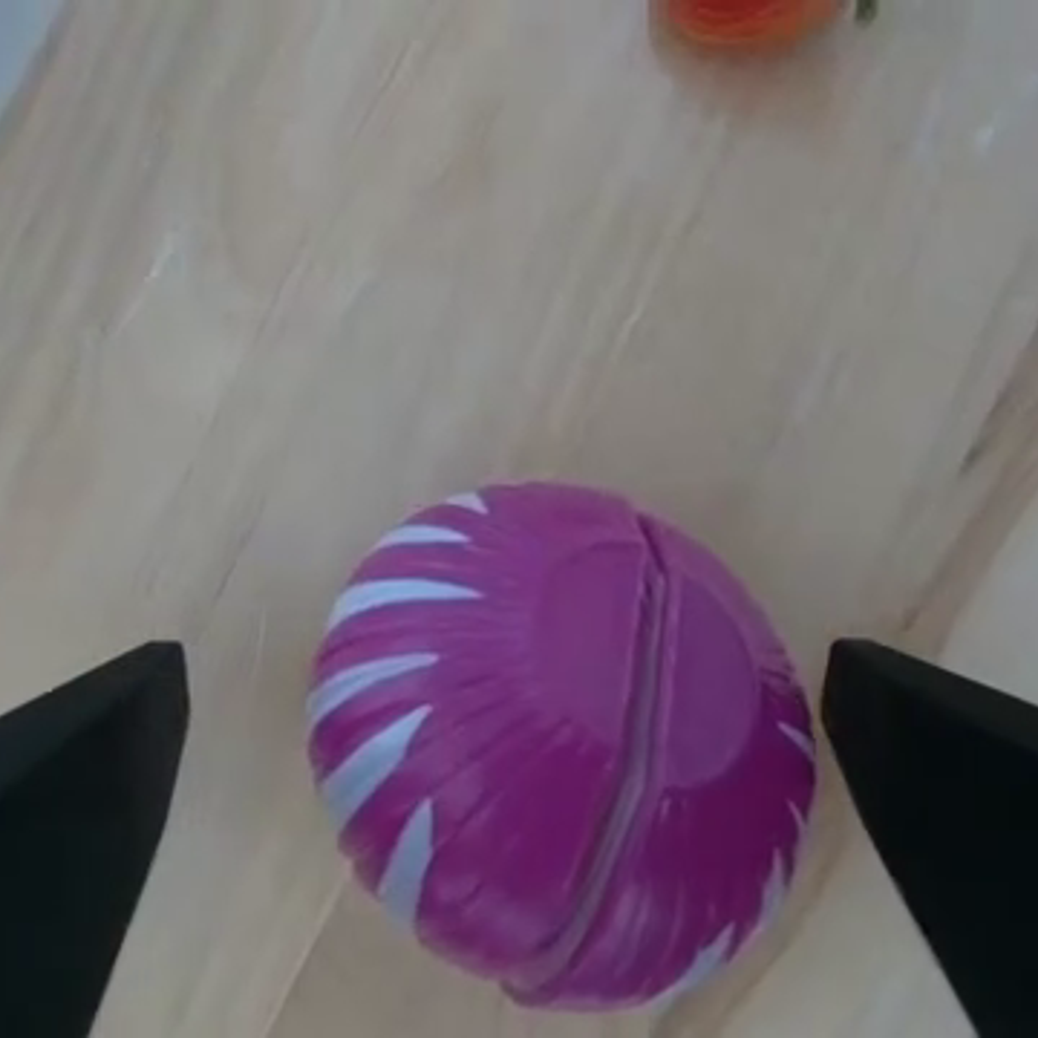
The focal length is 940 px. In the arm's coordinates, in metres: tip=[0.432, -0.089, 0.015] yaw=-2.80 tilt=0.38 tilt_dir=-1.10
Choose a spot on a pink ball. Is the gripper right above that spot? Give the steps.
Pink ball: at (557, 716)
Where the gripper would land: (514, 689)
Gap right in the picture ~ 0.003 m
Gap up in the picture ~ 0.000 m
Picture right, in the arm's axes = (cos(yaw), sin(yaw)) = (cos(-2.80), sin(-2.80)) = (-0.942, -0.335)
Picture up, in the arm's axes = (-sin(yaw), cos(yaw)) = (0.335, -0.942)
Move = gap right * picture right + gap up * picture up = 0.003 * (-0.942, -0.335) + 0.000 * (0.335, -0.942) = (-0.003, -0.001) m
Target = tip + move = (0.432, -0.089) + (-0.003, -0.001) = (0.429, -0.090) m
Distance to move = sqrt((-0.003)**2 + (-0.001)**2) = 0.003 m
Lined up (within 0.02 m)? 0.003 < 0.02, so yes
